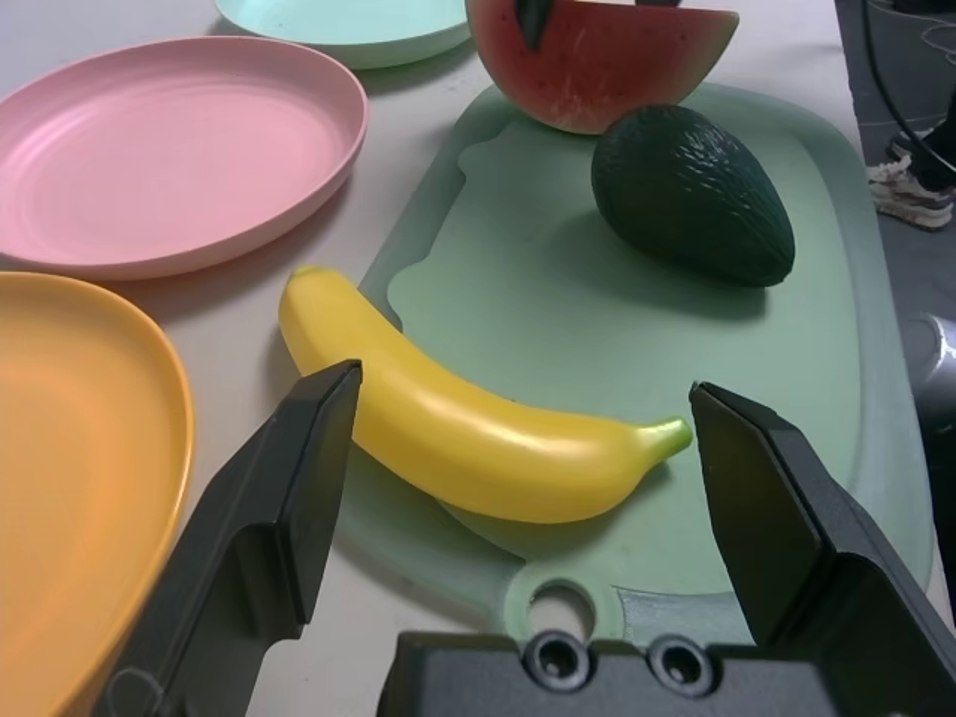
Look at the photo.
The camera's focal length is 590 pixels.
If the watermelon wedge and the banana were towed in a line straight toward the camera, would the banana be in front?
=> yes
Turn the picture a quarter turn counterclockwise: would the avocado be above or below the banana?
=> above
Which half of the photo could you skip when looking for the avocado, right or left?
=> left
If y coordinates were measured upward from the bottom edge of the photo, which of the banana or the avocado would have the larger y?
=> the avocado
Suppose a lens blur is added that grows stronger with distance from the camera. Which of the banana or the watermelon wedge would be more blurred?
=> the watermelon wedge
